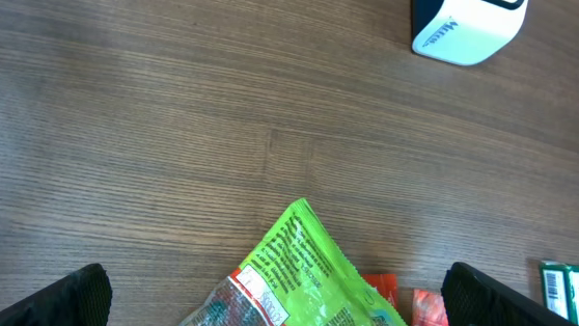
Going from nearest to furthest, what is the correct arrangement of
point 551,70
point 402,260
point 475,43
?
point 402,260 → point 475,43 → point 551,70

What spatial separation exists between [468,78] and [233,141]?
0.864 ft

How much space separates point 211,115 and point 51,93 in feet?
0.355

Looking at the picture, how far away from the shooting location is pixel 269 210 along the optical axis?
0.258 metres

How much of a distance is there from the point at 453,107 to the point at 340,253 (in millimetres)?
208

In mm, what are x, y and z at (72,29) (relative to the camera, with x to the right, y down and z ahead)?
(-156, -96, 235)

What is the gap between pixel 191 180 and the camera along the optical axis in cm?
24.2

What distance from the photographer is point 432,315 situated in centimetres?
26.3

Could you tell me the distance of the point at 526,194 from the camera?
355 mm

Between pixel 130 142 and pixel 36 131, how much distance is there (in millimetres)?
58

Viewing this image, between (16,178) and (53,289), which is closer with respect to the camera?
(53,289)

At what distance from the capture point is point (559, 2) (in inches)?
17.44

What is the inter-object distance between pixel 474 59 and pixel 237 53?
0.243 meters

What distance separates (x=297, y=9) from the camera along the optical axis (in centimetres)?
30.4

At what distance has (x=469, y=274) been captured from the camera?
0.280ft

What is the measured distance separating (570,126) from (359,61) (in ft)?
0.928

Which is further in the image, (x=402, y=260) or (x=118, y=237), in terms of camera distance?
(x=402, y=260)

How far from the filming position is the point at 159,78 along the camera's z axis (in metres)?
0.249

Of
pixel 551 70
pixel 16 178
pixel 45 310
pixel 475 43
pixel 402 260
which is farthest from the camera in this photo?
pixel 551 70

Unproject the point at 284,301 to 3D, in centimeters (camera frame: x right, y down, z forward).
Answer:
(-0.3, 9.2, 22.4)

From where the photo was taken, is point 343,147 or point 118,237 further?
point 343,147

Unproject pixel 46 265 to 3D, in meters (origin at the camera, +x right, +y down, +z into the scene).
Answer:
(-0.151, 0.063, 0.202)

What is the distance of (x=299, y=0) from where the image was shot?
1.006 feet
